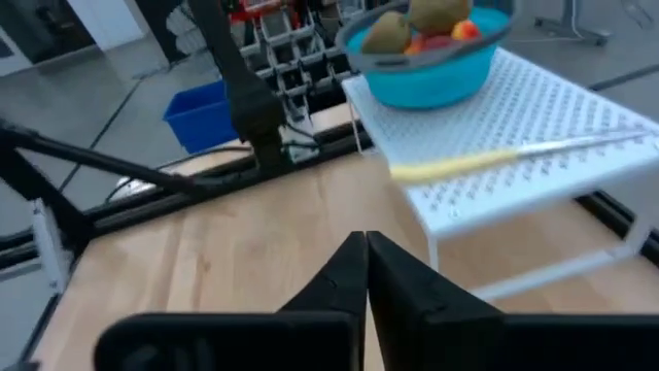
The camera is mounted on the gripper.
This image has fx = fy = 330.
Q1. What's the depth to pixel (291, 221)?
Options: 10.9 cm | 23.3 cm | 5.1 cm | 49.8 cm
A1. 49.8 cm

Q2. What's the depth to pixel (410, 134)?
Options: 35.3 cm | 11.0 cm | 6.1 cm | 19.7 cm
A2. 35.3 cm

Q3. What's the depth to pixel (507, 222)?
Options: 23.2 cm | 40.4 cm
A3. 40.4 cm

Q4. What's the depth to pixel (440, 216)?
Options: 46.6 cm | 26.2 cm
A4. 26.2 cm

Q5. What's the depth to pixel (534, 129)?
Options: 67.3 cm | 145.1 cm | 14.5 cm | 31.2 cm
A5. 31.2 cm

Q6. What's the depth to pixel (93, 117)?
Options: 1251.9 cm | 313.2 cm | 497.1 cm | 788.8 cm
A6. 313.2 cm

